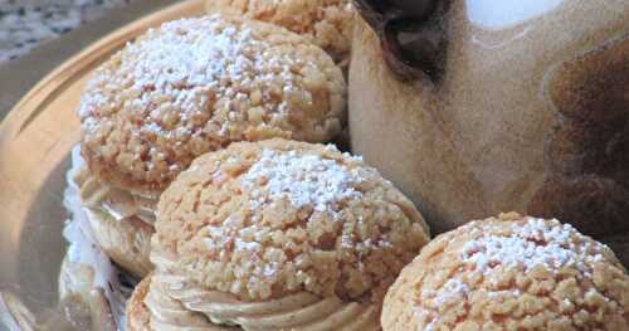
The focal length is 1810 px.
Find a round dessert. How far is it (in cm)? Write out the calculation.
Pixel: (193, 113)
Endpoints: (79, 186), (311, 43)
Size in pixels = sqrt((311 - 79)^2 + (186 - 43)^2) = 273 px
Physical size: about 6.9 cm
Depth = focal length * physical size / size in pixels = 1810 * 6.9 / 273 = 45.7 cm
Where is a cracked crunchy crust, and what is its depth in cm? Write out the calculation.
Pixel: (288, 224)
Endpoints: (157, 214), (427, 234)
Size in pixels = sqrt((427 - 157)^2 + (234 - 214)^2) = 271 px
Physical size: about 6.1 cm
Depth = focal length * physical size / size in pixels = 1810 * 6.1 / 271 = 40.7 cm
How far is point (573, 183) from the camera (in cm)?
39.9
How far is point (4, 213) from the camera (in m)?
0.508
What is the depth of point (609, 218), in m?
0.402
